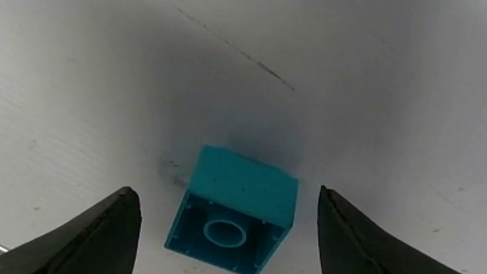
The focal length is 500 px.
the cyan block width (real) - 3.1 cm.
